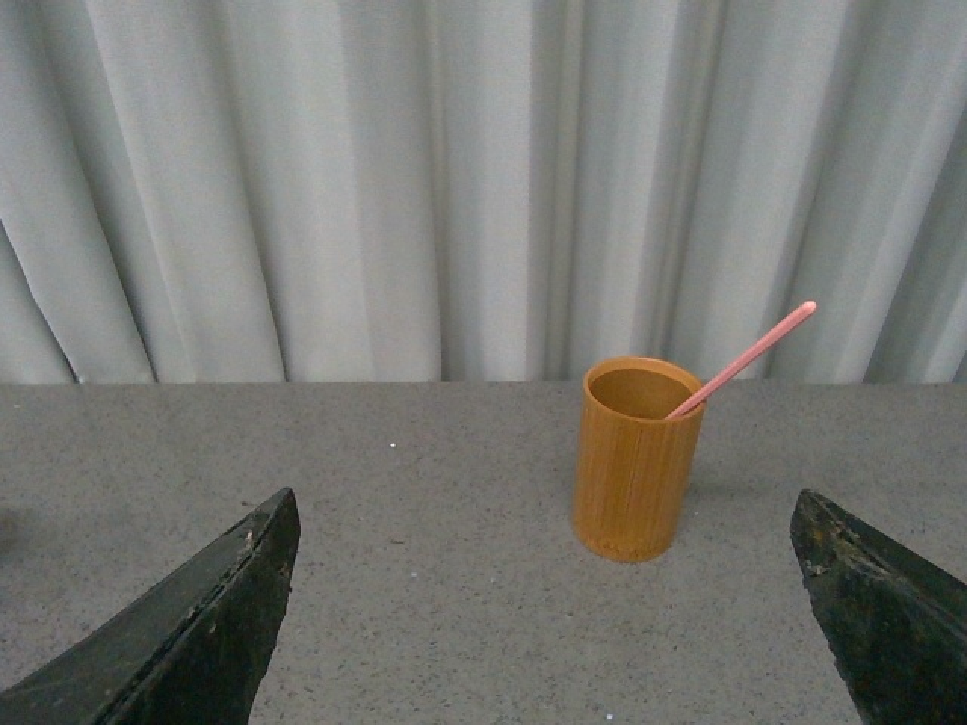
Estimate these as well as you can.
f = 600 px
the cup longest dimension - 147 mm
